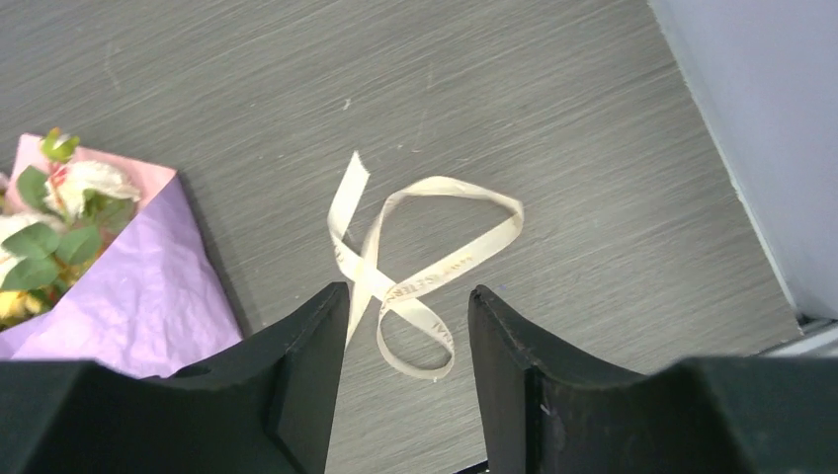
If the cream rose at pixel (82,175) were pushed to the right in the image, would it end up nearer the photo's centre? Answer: yes
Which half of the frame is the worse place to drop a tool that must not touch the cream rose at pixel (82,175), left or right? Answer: left
